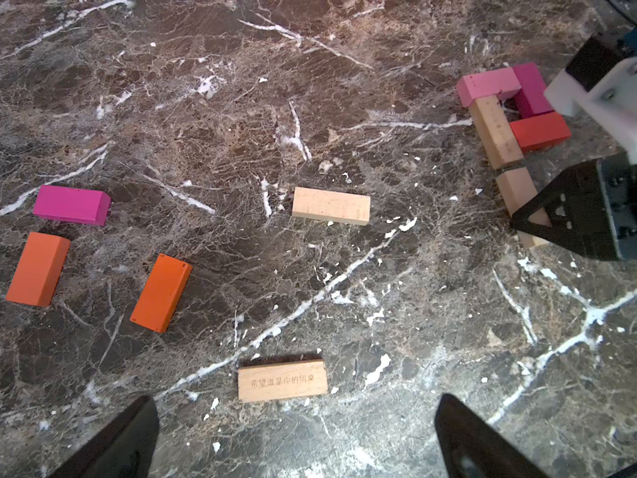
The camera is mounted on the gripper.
Input: How far are the tips of the gripper jaws from the dark magenta block seen at 533,88?
Output: About 40.8 cm.
Input: How far does the pink block seen at 486,86 sit to either side of the jaws?
Output: Roughly 21.3 cm right.
Input: up or down in the picture so the gripper points at the pink block seen at 486,86
Output: Needs to go up.
Input: How far are the pincers' tips from the inscribed tan block seen at 282,380?
Output: Around 15.5 cm to the inscribed tan block seen at 282,380.
Input: How far do I shift left or right to line up with the bright magenta block seen at 71,204?
Output: Looks like 21.0 cm left.
Input: What is the forward (approach-axis) distance from the jaw tips to the pale tan block seen at 331,205?
Output: About 20.3 cm, forward only.
